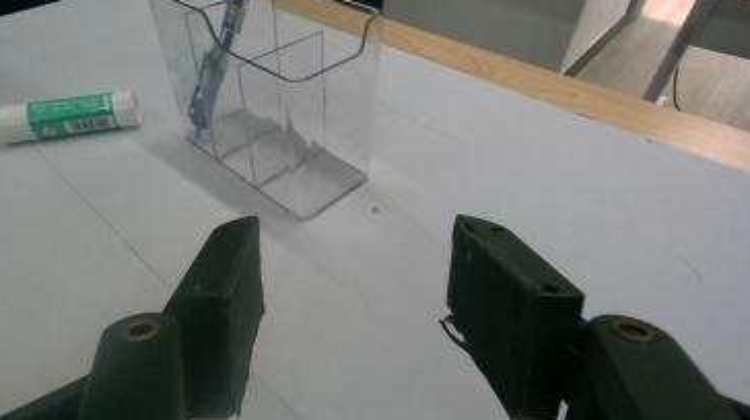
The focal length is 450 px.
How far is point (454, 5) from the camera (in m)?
1.62
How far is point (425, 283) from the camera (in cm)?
22.3
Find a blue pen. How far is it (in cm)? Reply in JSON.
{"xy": [213, 71], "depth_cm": 23.8}
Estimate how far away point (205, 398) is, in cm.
7.6
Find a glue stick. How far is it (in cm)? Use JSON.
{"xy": [52, 118], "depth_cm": 30.6}
